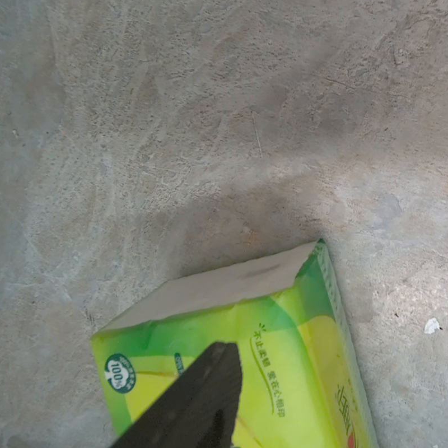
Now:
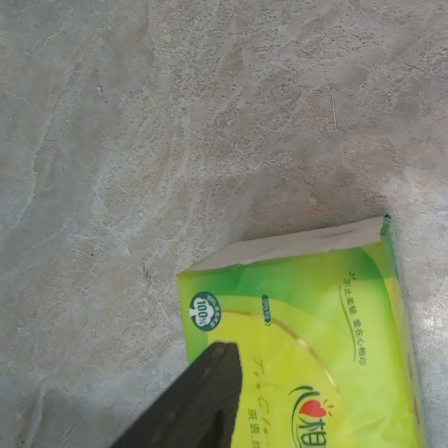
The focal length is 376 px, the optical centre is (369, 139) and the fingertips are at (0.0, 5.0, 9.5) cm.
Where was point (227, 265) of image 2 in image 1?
[140, 322]
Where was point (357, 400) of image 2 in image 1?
out of view
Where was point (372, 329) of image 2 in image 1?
[288, 379]
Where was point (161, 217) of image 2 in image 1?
[96, 259]
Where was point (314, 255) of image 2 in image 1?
[223, 307]
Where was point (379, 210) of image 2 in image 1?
[314, 233]
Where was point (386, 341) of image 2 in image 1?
[305, 389]
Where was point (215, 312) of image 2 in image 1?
[129, 373]
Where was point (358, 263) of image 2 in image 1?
[268, 313]
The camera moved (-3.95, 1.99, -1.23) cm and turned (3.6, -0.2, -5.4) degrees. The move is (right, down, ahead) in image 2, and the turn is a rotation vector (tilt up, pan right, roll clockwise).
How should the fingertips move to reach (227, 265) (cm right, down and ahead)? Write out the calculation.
Match in image 1: (140, 322)
Lens distortion: small
Without the rotation = (140, 322) rotated by (-3.6, 0.2, 5.4) degrees = (117, 328)
Disparity in x = 117 - 227 = -110 px
Pixels from centre = 117 - 369 = -252 px
Depth = (focal length * move right - pixels from centre * move ahead) / disparity = (376 * (-3.95) - (-252) * (-1.23)) / (-110) = (-1485.2 - 309.96) / (-110) = -1795.16 / (-110) = 16.3 cm
Right of the camera: about -6.1 cm
Down from the camera: about 5.1 cm
From the fingertips = (right, down, depth) - fingertips = (-6.1, 5.1, 16.3) - (0.0, 5.0, 9.5) = (-6.1, 0.1, 6.8) cm
Would closing now pinch that exact spot? no
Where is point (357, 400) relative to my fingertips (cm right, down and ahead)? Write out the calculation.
Match in image 1: out of view, so can't triangulate
Estimated depth: about 15.0 cm
Right of the camera: about -0.5 cm
Down from the camera: about 9.7 cm
From the fingertips = (right, down, depth) - fingertips = (-0.5, 9.7, 15.0) - (0.0, 5.0, 9.5) = (-0.5, 4.7, 5.5) cm
Would closing now pinch that exact spot? no
